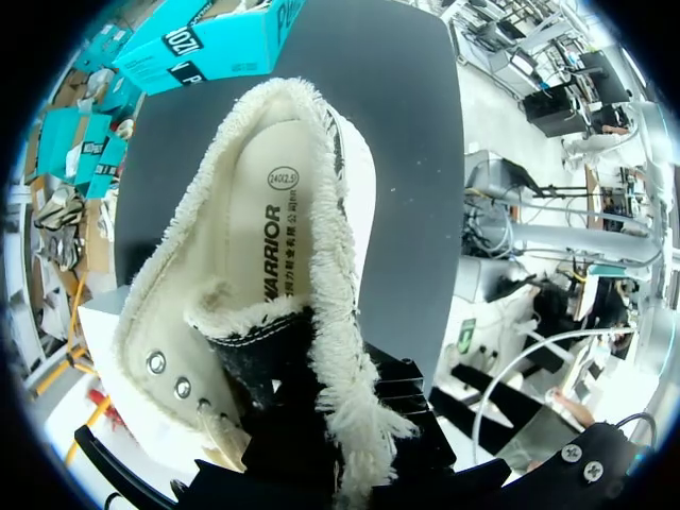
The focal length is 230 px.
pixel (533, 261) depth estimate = 1.168 meters
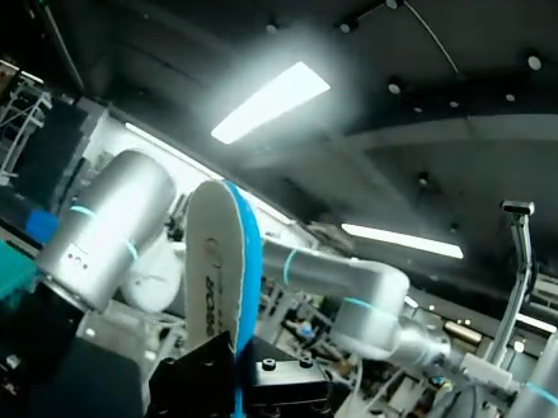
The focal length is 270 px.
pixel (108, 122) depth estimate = 4.012 meters
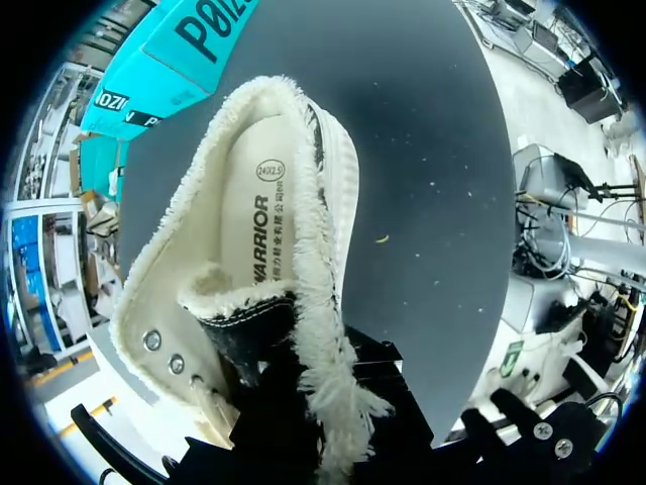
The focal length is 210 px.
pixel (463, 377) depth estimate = 0.194 meters
